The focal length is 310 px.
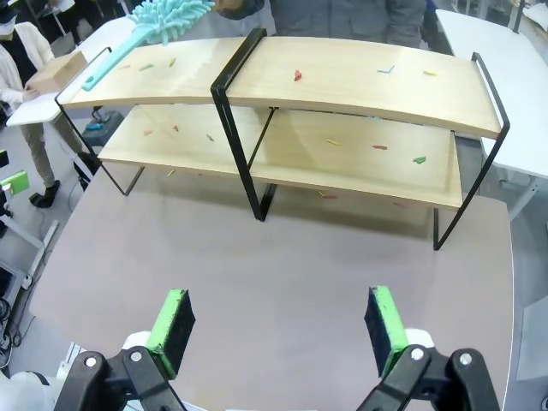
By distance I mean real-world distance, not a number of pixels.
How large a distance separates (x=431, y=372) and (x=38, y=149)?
243.1 cm

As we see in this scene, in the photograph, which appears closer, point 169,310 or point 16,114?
point 169,310

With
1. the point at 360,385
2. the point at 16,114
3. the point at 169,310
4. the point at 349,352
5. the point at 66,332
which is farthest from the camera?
the point at 16,114

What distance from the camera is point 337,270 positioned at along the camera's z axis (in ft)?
2.036

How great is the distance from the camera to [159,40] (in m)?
0.410

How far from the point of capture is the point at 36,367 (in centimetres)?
140.0

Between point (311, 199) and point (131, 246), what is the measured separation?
0.463 m

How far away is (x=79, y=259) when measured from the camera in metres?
0.724

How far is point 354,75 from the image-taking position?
41.2 centimetres

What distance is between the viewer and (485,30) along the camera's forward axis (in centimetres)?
104.8

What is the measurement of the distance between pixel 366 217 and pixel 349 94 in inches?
13.77

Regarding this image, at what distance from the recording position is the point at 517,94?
78.6 cm

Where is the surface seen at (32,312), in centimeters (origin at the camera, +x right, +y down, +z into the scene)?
(-69.1, 29.0, 65.3)

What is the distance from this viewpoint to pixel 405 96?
377 millimetres

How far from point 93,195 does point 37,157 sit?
1526mm

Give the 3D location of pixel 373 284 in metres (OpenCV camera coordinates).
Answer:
(0.201, 0.150, 0.592)

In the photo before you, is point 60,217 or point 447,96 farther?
point 60,217

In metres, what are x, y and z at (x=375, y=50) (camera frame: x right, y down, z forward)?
(0.167, -0.264, 0.445)

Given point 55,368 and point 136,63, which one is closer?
point 136,63

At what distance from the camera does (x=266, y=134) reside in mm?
631

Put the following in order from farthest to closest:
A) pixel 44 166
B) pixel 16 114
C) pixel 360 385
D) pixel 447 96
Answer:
pixel 44 166, pixel 16 114, pixel 360 385, pixel 447 96

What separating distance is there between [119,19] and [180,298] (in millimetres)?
2579

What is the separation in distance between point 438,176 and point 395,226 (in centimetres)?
17.4
